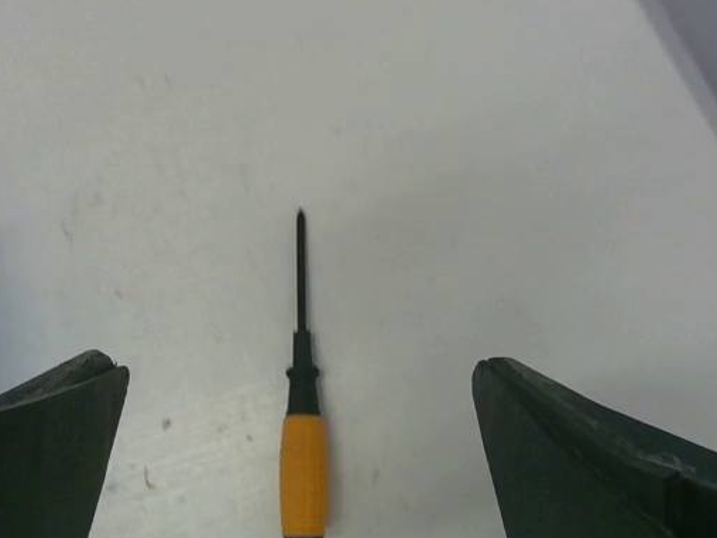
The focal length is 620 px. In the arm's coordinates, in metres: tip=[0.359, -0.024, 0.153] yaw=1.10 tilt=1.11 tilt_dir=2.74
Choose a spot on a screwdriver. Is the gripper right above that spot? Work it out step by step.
Screwdriver: pixel (302, 458)
Spot straight below the gripper: (340, 397)
Error right in the picture ≈ -0.016 m
Error up in the picture ≈ -0.027 m
Picture right, in the arm's axes = (cos(yaw), sin(yaw)) = (cos(1.10), sin(1.10)) = (0.454, 0.891)
Picture up, in the arm's axes = (-sin(yaw), cos(yaw)) = (-0.891, 0.454)
Move = error right · picture right + error up · picture up = -0.016 · (0.454, 0.891) + (-0.027) · (-0.891, 0.454) = (0.017, -0.027) m
Target = tip + move = (0.359, -0.024) + (0.017, -0.027) = (0.376, -0.051) m
Length of the move = √(0.017² + (-0.027)²) = 0.032 m
Lined up (within 0.02 m)? 0.032 ≥ 0.02, so no
